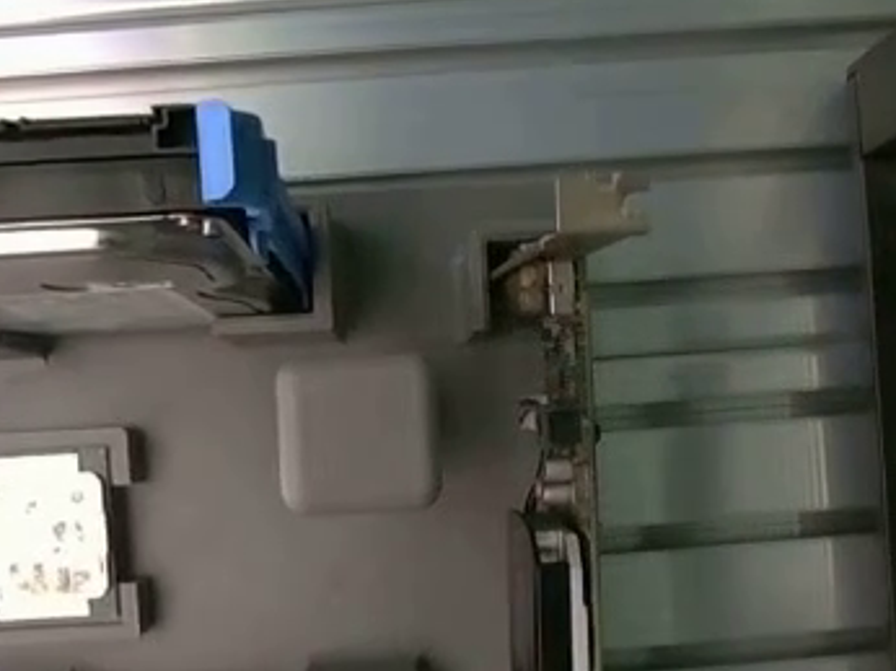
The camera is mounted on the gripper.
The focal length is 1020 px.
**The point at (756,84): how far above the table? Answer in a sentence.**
Measured up from the table, the point at (756,84) is at 0.0 cm.

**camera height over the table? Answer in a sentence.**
The lens's height over the table is 33.1 cm.

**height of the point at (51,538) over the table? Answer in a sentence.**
Measured up from the table, the point at (51,538) is at 2.4 cm.

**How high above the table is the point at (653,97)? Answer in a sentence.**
Measured up from the table, the point at (653,97) is at 0.0 cm.

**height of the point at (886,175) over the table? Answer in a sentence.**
The point at (886,175) is 1.8 cm above the table.

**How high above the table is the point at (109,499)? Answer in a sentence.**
Measured up from the table, the point at (109,499) is at 1.9 cm.

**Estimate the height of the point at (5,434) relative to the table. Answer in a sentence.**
Measured up from the table, the point at (5,434) is at 2.0 cm.

